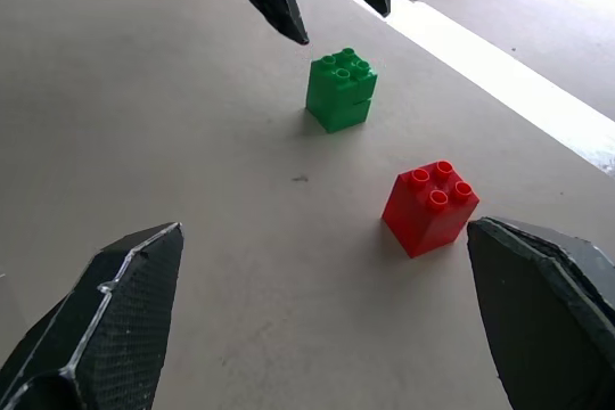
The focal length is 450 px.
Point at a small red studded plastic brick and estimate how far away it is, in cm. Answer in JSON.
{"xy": [429, 205], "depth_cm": 21.4}
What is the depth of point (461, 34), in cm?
39.5
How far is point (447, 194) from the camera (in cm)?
22.1
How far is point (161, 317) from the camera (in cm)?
8.7
